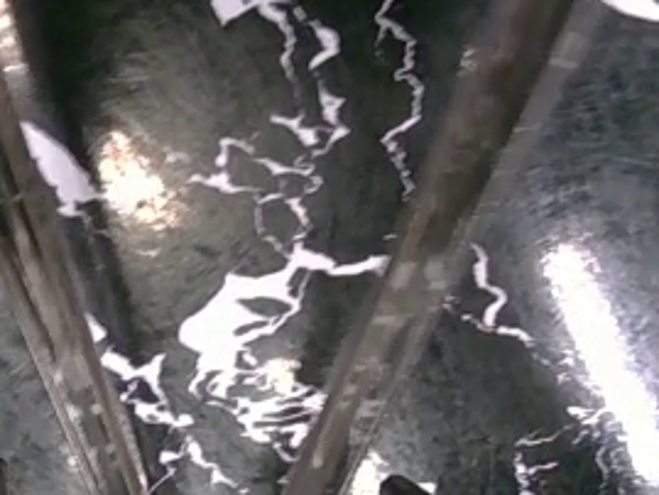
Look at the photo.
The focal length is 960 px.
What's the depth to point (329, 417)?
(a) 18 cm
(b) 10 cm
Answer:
(a) 18 cm
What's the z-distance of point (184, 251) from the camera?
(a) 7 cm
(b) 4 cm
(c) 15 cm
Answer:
(c) 15 cm
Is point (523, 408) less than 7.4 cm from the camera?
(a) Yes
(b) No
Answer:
(b) No
